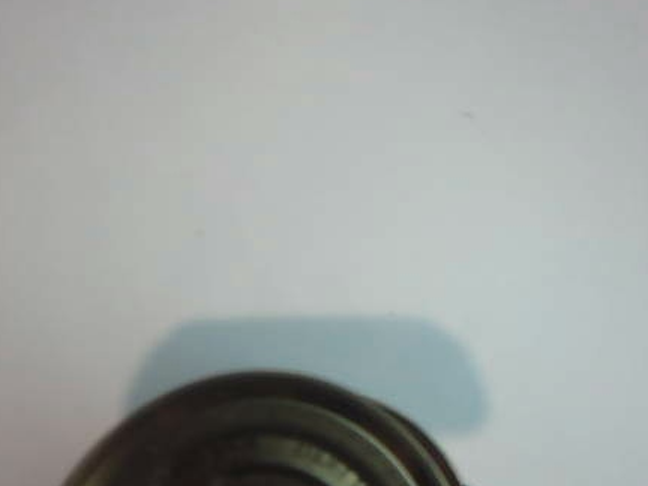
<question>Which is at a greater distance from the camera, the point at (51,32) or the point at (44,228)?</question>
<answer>Looking at the point at (51,32) and the point at (44,228), the one further back is the point at (51,32).</answer>
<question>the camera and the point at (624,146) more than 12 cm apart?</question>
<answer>yes</answer>
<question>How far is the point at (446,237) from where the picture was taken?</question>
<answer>The camera sees the point at (446,237) at a depth of 18.8 cm.</answer>
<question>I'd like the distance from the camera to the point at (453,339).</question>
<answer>From the lens, the point at (453,339) is about 17.5 cm away.</answer>
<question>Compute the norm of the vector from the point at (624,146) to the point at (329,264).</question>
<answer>distance from the point at (624,146) to the point at (329,264) is roughly 9.4 cm</answer>
